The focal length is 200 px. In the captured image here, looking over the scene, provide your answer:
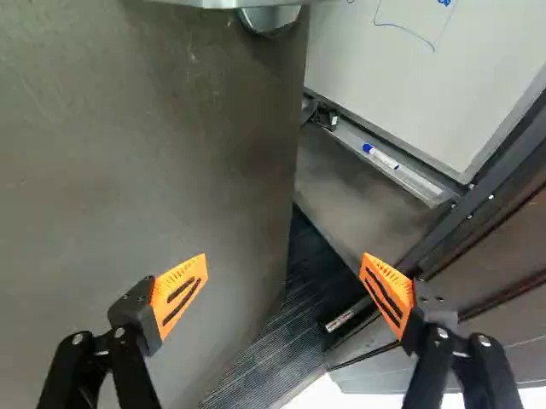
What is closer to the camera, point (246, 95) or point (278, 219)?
point (246, 95)

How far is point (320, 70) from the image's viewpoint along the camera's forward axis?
27.27 inches

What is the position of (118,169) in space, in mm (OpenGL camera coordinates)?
(-127, 35, -158)

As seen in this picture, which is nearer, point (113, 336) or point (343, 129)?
point (113, 336)

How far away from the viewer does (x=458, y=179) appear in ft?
1.53

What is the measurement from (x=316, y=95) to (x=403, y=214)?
0.52 m

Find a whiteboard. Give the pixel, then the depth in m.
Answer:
[418,69], 0.453 m

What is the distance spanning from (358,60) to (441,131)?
30.3 cm

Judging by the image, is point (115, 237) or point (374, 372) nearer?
point (115, 237)

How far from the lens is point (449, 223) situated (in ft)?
1.68

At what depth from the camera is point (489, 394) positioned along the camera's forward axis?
0.08 metres

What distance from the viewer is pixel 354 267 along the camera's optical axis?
1032mm

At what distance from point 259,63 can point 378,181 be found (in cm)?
63.5

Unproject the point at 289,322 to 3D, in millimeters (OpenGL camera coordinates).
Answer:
(43, -496, -924)

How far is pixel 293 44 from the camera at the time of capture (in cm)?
23.3

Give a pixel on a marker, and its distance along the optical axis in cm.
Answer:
(380,157), 58.1 cm

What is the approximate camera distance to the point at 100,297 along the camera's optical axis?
20.1 centimetres

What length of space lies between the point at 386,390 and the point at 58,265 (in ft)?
2.23

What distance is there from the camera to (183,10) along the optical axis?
14.0 centimetres
